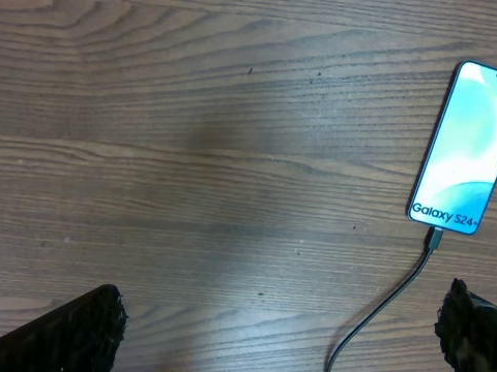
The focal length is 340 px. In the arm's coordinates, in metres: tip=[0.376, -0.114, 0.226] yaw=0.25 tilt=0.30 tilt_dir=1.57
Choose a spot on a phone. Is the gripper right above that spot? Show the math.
Phone: at (490, 92)
Going straight down, the gripper lands at: (269, 180)
Gap right in the picture ~ 0.205 m
Gap up in the picture ~ 0.085 m
Picture right, in the arm's axes = (cos(yaw), sin(yaw)) = (cos(0.25), sin(0.25)) = (0.969, 0.247)
Picture up, in the arm's axes = (-sin(yaw), cos(yaw)) = (-0.247, 0.969)
Move = gap right * picture right + gap up * picture up = 0.205 * (0.969, 0.247) + 0.085 * (-0.247, 0.969) = (0.178, 0.133) m
New position = tip + move = (0.376, -0.114) + (0.178, 0.133) = (0.554, 0.019) m
Length of the move = sqrt(0.178**2 + 0.133**2) = 0.222 m
Lined up (within 0.02 m)? 0.222 >= 0.02, so no
